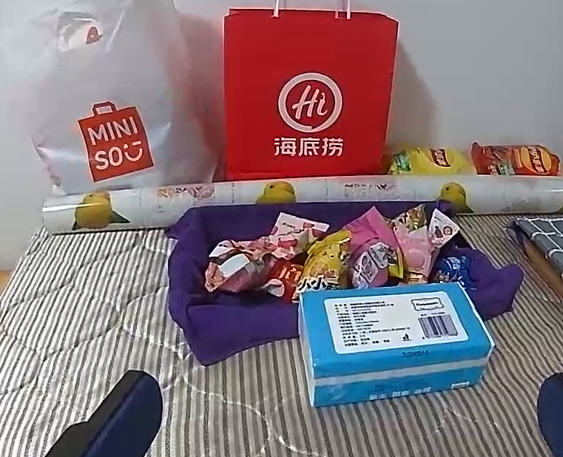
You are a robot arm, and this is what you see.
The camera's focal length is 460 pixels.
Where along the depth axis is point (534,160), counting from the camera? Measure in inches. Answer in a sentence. Point (534,160) sits about 27.9 inches away.
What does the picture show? It shows snack packets on a purple cloth, with a blue and white package, a patterned roll and shopping bags around them on a striped surface.
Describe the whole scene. A purple cloth holding colorful snack packets lies on a striped quilted surface, with a blue and white package in front of it. Behind the cloth are a long patterned roll, a white Miniso bag, a red Hi-branded bag and two more snack bags against a pale wall. Dark gripper tips show at the lower edges of the photo.
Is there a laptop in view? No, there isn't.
